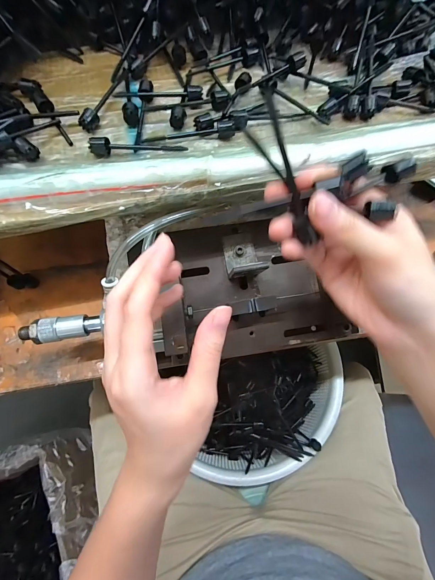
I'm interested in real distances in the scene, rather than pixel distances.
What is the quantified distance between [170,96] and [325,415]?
50.8 centimetres

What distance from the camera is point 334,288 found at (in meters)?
0.211

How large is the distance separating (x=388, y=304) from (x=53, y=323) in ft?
0.911

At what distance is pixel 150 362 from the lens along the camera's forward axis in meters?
0.156

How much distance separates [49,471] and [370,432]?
55.7cm

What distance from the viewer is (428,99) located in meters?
0.283

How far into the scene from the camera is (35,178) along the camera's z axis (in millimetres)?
229

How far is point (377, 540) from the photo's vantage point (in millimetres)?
366

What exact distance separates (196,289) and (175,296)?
108mm

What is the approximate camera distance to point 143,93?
0.281 meters

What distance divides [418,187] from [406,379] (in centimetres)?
35.0

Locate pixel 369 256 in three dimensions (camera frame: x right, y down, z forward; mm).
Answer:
(90, -20, 169)

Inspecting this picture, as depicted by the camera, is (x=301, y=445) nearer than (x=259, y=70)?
No

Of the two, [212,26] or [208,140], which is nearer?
[208,140]

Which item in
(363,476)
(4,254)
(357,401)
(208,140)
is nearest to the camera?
(208,140)

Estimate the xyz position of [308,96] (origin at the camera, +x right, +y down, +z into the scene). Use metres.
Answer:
(0.097, -0.206, 0.303)

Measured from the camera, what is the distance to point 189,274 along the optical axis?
1.046ft

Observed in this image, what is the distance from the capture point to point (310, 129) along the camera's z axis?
0.937 feet

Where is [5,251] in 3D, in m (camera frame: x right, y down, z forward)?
(-0.275, -0.050, 0.368)

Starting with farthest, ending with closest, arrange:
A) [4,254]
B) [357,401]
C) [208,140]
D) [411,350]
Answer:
[357,401] > [4,254] > [208,140] > [411,350]

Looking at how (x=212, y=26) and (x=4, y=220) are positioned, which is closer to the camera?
(x=4, y=220)

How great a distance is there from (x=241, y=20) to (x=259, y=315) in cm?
33.8

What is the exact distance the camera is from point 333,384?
1.642ft
